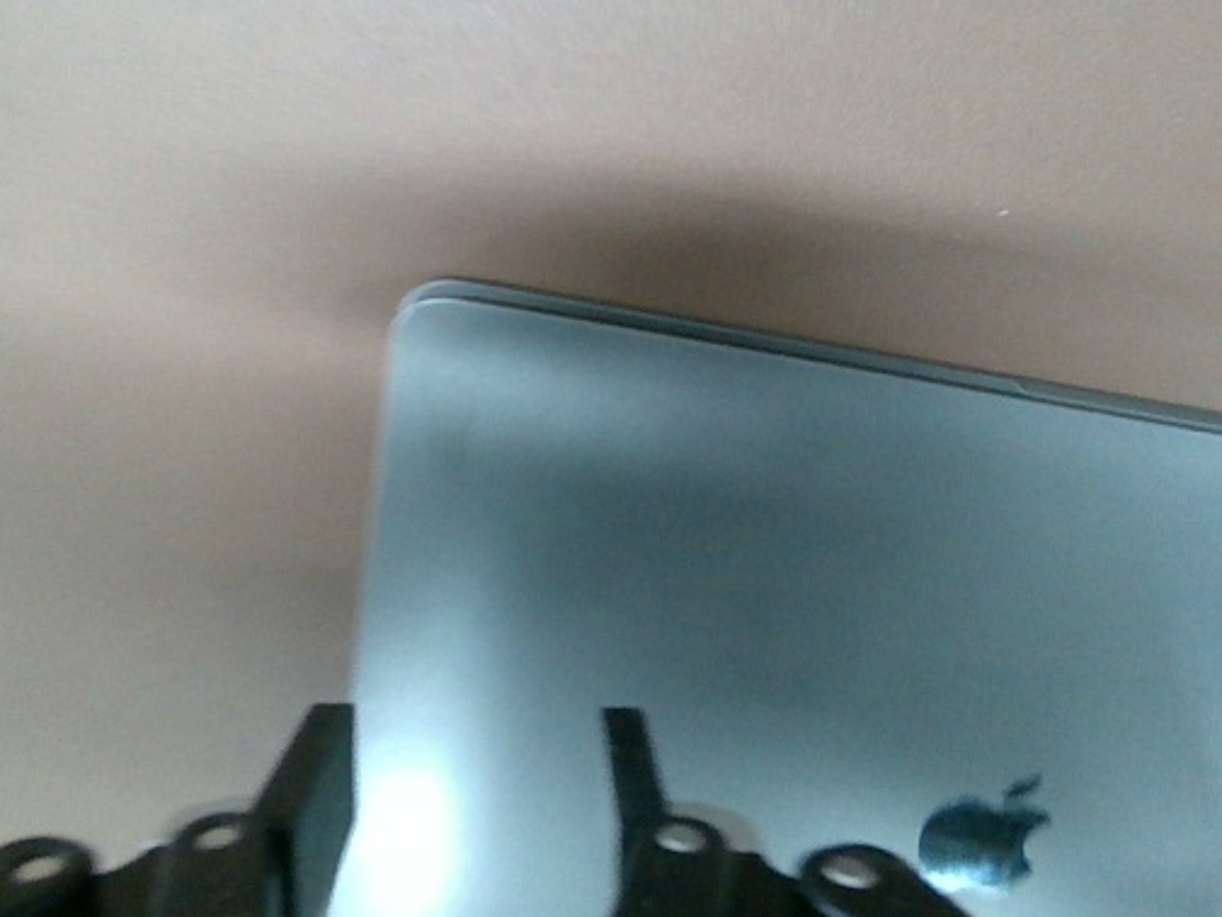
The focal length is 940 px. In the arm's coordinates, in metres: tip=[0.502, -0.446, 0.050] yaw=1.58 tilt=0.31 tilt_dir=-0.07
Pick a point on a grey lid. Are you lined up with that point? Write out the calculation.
Grey lid: at (769, 585)
Going straight down, the gripper lands at: (490, 606)
Error right in the picture ≈ 0.060 m
Error up in the picture ≈ 0.004 m
Picture right, in the arm's axes = (cos(yaw), sin(yaw)) = (cos(1.58), sin(1.58)) = (-0.009, 1.000)
Picture up, in the arm's axes = (-sin(yaw), cos(yaw)) = (-1.000, -0.009)
Move = error right * picture right + error up * picture up = 0.060 * (-0.009, 1.000) + 0.004 * (-1.000, -0.009) = (-0.005, 0.060) m
Goal = tip + move = (0.502, -0.446) + (-0.005, 0.060) = (0.497, -0.386) m
Distance to move = sqrt((-0.005)^2 + 0.060^2) = 0.060 m
Lined up (within 0.02 m)? 0.060 >= 0.02, so no
